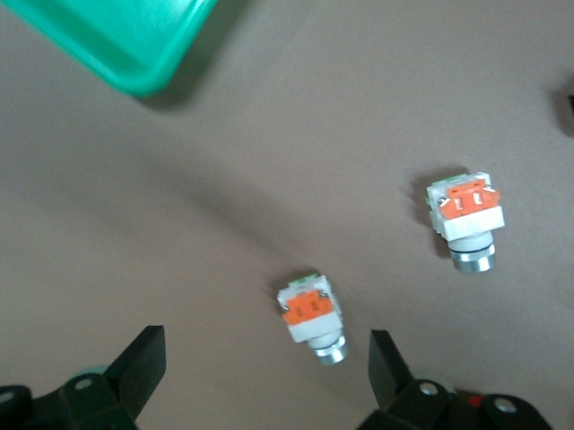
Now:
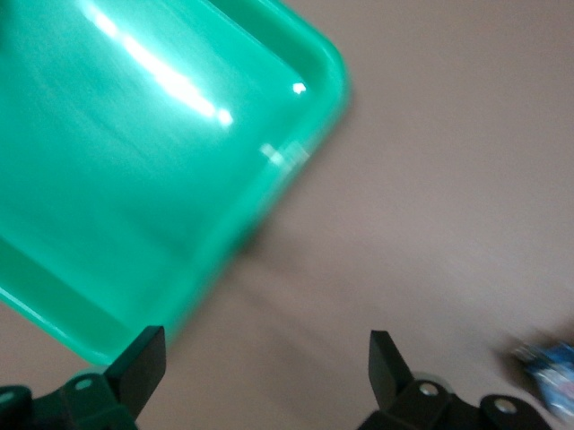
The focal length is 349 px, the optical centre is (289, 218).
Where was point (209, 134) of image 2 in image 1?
out of view
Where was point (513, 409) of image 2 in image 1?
on the gripper
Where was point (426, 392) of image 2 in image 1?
on the gripper
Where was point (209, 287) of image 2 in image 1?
[237, 23]
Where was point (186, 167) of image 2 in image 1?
out of view
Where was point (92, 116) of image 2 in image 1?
out of view
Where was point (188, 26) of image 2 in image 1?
out of view
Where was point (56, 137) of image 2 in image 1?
out of view
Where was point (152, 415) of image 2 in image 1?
[183, 173]
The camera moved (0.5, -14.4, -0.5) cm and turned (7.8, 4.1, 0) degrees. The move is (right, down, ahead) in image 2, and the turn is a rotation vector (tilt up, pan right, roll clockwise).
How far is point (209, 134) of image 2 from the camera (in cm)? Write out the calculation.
Same point in image 1: out of view, so can't triangulate
Depth: about 23.2 cm
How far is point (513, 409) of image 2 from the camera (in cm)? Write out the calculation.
Same point in image 1: it moves with the camera, so can't triangulate
Depth: about 9.3 cm
